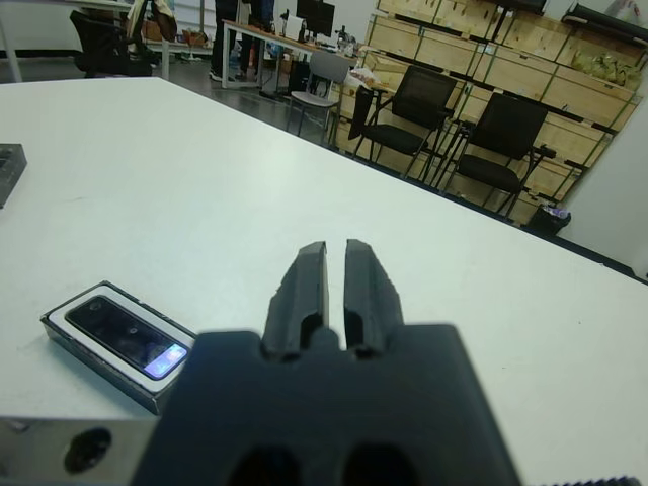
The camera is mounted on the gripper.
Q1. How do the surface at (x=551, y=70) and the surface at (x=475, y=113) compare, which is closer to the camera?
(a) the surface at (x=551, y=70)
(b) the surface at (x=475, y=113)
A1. (a) the surface at (x=551, y=70)

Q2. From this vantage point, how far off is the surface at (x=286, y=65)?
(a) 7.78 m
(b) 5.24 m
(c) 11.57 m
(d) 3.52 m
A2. (d) 3.52 m

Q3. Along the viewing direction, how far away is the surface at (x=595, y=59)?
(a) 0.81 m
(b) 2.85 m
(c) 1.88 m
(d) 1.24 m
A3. (c) 1.88 m

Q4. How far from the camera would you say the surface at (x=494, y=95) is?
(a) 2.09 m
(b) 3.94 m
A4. (a) 2.09 m

